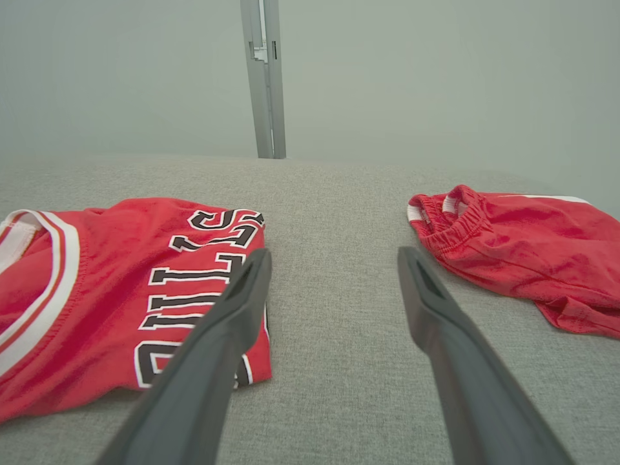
Estimate how far the spot at pixel (73,423) lies from the spot at pixel (16,302) in the physical scene.
=> 8.5 centimetres.
Tell me how far into the scene the spot at pixel (73,423) sits, measured from the camera.
=> 17.8 centimetres.
Next, the distance between the spot at pixel (356,104) and the spot at pixel (323,332).
=> 60.3 centimetres.
For this image, is the camera closer to the spot at pixel (466,271) or not, when compared with the spot at pixel (356,104)? Answer yes or no.
=> Yes.
